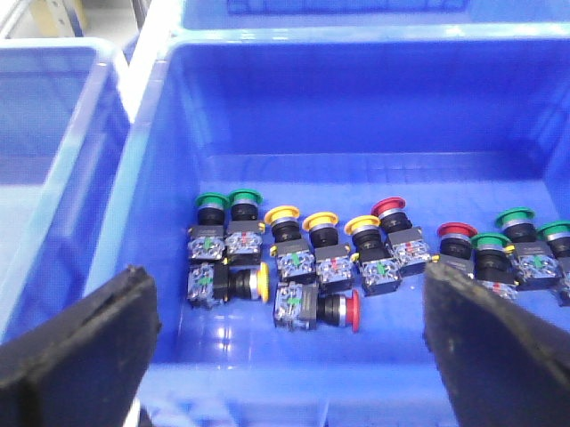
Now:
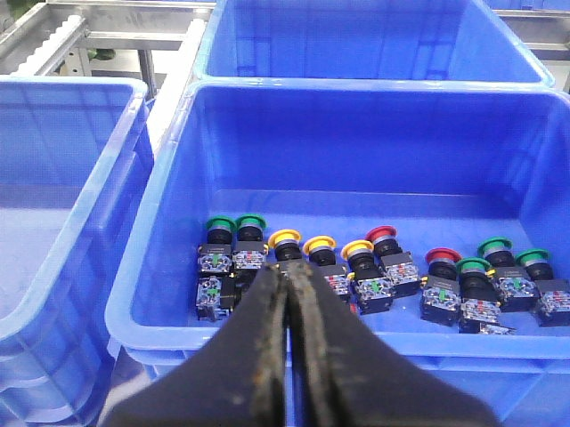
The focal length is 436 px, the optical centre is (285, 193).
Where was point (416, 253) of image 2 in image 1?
[426, 224]
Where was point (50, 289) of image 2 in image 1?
[8, 322]
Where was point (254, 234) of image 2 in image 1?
[248, 212]
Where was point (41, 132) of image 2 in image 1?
[5, 101]
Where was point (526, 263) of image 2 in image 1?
[550, 237]
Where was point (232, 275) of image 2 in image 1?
[225, 261]
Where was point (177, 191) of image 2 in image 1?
[154, 181]
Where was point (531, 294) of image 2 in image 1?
[553, 273]
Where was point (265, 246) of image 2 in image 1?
[261, 225]
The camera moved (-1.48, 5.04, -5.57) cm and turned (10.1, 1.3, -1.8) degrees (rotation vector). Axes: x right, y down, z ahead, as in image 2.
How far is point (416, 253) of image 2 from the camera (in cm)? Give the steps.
In image 1: (426, 224)
Lens distortion: small
Without the rotation = (426, 224) rotated by (-10.1, -1.3, 1.8) degrees = (417, 307)
Disparity in y = 307 - 253 = 54 px
Pixels from centre = 307 - 193 = 114 px
Depth = (focal length * move down - pixels from centre * move ahead) / disparity = (436 * 5.04 - 114 * (-5.57)) / 54 = (2197.44 - (-634.98)) / 54 = 2832.42 / 54 = 52.5 cm
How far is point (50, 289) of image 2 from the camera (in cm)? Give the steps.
In image 1: (8, 322)
Lens distortion: small
Without the rotation = (8, 322) rotated by (-10.1, -1.3, 1.8) degrees = (-32, 404)
Disparity in y = 404 - 289 = 115 px
Pixels from centre = 404 - 193 = 211 px
Depth = (focal length * move down - pixels from centre * move ahead) / disparity = (436 * 5.04 - 211 * (-5.57)) / 115 = (2197.44 - (-1175.27)) / 115 = 3372.71 / 115 = 29.3 cm
